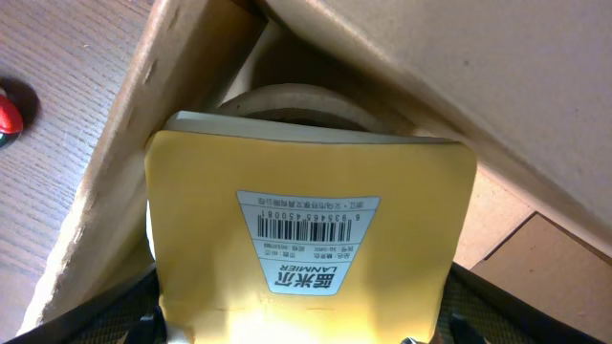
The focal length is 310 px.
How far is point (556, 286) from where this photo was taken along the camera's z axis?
0.205m

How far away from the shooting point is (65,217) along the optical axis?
179 millimetres

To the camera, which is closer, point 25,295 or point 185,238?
point 185,238

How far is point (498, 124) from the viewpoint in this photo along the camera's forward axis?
68 mm

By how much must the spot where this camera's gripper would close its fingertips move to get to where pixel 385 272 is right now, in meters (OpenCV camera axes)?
(0.021, -0.009, -0.017)

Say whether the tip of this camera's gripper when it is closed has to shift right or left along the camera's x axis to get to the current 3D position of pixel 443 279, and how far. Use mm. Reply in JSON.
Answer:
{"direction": "right", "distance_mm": 36}

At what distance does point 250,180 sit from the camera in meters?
0.069

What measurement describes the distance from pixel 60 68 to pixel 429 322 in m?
0.188

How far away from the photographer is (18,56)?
0.480 feet

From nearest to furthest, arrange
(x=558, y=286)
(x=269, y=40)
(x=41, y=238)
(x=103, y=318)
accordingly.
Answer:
(x=103, y=318) → (x=269, y=40) → (x=41, y=238) → (x=558, y=286)

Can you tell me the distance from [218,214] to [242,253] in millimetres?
11

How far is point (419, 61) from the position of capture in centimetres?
6.4

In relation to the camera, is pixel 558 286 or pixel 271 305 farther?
pixel 558 286

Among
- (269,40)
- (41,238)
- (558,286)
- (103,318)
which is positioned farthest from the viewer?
(558,286)

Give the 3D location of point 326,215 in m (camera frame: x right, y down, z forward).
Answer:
(0.005, 0.010, 0.071)

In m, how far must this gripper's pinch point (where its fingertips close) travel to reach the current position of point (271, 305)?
0.017

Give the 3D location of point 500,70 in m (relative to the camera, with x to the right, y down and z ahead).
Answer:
(0.044, -0.023, 0.069)

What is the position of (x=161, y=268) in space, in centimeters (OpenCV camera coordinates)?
(-3.5, 2.5, 7.7)

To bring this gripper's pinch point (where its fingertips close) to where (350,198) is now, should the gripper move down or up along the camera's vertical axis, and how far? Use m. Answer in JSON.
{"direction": "up", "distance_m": 0.029}

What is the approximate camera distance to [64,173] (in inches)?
6.64

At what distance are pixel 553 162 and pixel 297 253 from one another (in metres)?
0.063

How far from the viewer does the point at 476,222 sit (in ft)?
0.601

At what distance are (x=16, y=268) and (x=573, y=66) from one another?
11.22 inches

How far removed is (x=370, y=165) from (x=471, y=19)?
0.128ft

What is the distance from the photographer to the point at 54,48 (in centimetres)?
14.5

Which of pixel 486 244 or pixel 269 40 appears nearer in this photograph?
pixel 269 40

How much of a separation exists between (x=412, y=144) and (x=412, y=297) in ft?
0.134
